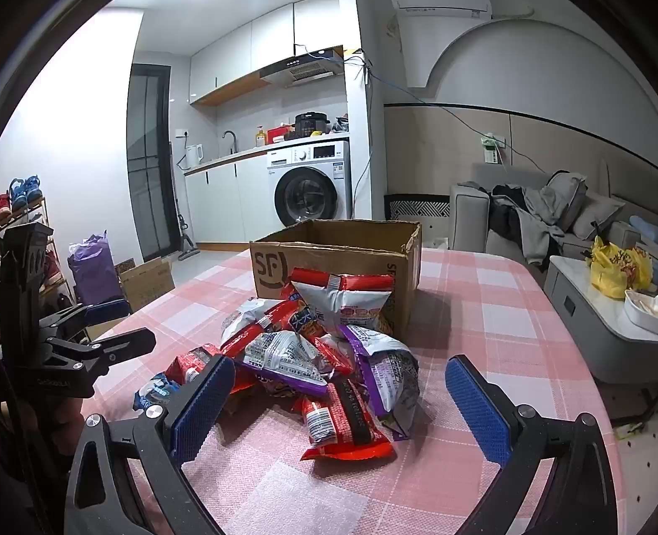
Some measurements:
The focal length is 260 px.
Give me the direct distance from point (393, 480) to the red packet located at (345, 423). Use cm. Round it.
about 6 cm

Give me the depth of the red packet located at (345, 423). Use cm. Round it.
about 16 cm

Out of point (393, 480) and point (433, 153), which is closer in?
point (393, 480)

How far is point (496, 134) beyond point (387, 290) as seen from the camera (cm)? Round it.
about 152 cm

